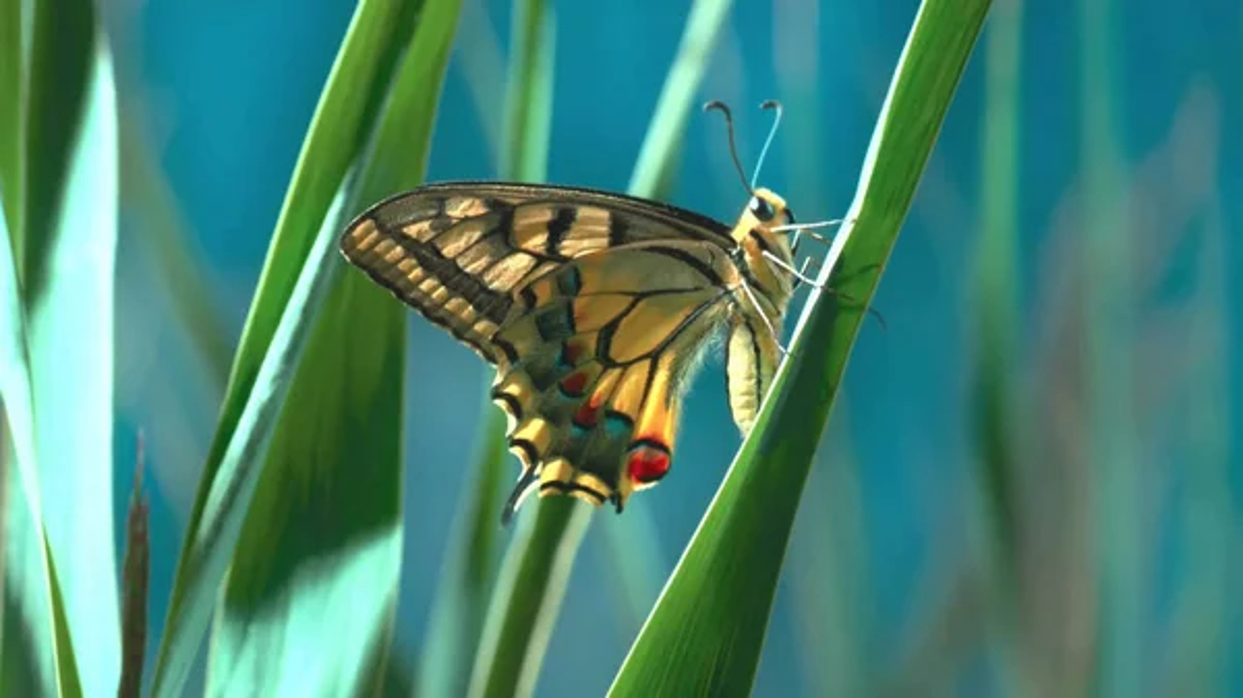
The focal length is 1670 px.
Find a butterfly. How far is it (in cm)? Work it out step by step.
Location: (589, 313)
Edge pixels: (344, 255), (779, 351)
Size in the image = √((779 - 344)² + (351 - 255)²) = 445 px
Real size ≈ 4.5 cm
Depth = focal length × real size / size in the image = 1670 × 4.5 / 445 = 16.9 cm
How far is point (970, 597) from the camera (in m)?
0.180
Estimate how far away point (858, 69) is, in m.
0.180
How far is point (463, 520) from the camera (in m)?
0.180
